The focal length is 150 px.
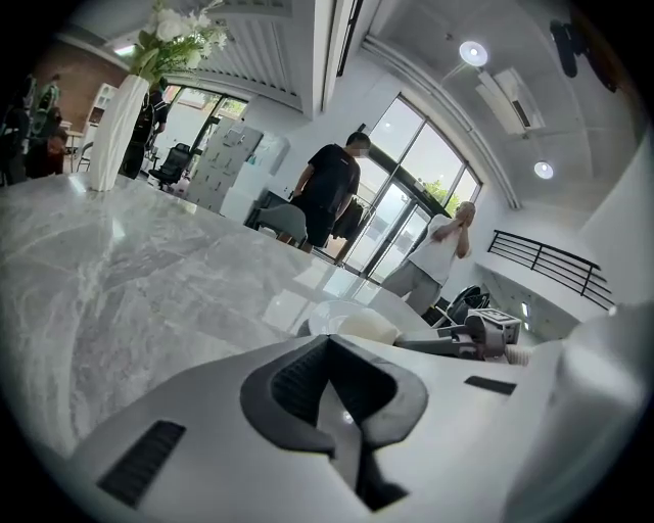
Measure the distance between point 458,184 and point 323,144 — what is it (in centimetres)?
360.8

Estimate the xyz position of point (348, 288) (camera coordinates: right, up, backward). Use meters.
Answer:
(0.068, -0.078, -0.437)

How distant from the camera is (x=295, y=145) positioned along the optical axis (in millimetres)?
2546

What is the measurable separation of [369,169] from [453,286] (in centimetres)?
383.2

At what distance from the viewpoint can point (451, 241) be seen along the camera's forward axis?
1181 mm

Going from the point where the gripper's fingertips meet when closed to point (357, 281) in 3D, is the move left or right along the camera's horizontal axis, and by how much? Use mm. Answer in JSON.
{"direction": "right", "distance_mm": 108}

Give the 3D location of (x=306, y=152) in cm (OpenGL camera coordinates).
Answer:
(-36.8, 209.0, -260.6)

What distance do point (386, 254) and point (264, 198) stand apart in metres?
2.966

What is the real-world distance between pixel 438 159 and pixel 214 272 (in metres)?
4.807

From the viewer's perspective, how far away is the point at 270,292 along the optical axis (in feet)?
0.727

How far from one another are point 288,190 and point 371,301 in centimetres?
292.1

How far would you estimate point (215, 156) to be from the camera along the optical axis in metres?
2.070

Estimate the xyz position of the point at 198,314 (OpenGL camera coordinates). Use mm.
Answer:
(-122, -51, -121)

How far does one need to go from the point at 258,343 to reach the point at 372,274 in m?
3.835

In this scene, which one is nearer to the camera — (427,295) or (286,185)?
(427,295)

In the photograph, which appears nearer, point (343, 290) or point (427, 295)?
point (343, 290)

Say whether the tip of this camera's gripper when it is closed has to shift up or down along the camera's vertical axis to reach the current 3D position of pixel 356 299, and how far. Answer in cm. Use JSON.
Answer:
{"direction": "down", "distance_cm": 4.7}

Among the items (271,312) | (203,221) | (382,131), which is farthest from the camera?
(382,131)

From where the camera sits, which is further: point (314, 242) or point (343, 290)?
point (314, 242)

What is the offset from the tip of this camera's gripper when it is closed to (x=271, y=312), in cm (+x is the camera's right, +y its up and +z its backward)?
(-7.7, -1.2, -7.8)

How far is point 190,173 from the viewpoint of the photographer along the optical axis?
2.304 meters

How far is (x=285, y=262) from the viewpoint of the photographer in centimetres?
35.1

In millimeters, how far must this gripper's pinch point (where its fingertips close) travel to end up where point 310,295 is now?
173

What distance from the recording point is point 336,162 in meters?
1.416

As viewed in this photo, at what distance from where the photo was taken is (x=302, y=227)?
1.410 meters

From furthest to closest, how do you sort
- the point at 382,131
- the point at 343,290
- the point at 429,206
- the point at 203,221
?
the point at 429,206, the point at 382,131, the point at 343,290, the point at 203,221

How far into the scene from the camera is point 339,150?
139.7 cm
